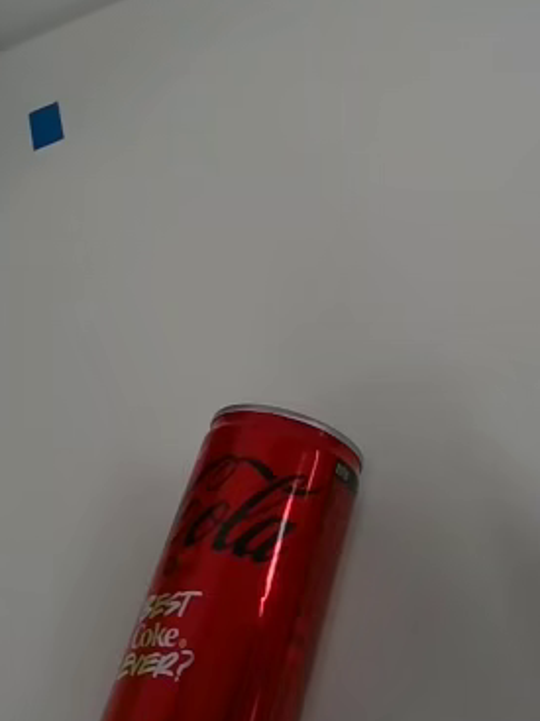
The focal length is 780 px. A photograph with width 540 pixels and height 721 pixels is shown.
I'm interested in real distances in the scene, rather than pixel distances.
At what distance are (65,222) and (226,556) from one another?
0.754 ft

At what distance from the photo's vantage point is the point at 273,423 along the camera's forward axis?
23.8 cm

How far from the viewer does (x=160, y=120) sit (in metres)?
0.416

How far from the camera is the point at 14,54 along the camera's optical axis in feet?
1.619

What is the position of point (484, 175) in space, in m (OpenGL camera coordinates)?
(0.095, 0.083, -0.340)

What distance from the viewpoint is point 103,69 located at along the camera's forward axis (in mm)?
458

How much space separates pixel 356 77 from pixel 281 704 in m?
0.308

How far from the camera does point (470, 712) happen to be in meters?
0.229

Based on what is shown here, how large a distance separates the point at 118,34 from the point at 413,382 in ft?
1.049

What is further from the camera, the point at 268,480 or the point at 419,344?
the point at 419,344

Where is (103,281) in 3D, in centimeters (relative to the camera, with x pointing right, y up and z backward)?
(-7.8, 3.7, -35.9)

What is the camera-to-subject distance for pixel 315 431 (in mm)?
238

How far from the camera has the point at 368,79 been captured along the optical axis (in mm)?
395

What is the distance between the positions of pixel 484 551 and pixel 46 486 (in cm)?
16.5

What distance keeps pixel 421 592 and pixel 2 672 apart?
144 millimetres

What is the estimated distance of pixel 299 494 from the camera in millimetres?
229

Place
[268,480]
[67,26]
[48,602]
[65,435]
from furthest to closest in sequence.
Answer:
[67,26], [65,435], [48,602], [268,480]

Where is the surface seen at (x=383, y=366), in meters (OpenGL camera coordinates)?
(0.044, -0.002, -0.299)

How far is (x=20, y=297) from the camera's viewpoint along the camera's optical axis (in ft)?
1.200

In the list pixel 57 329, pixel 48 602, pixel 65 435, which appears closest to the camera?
pixel 48 602

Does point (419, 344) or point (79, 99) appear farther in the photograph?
point (79, 99)

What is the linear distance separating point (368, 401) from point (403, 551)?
0.191 feet

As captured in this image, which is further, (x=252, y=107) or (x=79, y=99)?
(x=79, y=99)
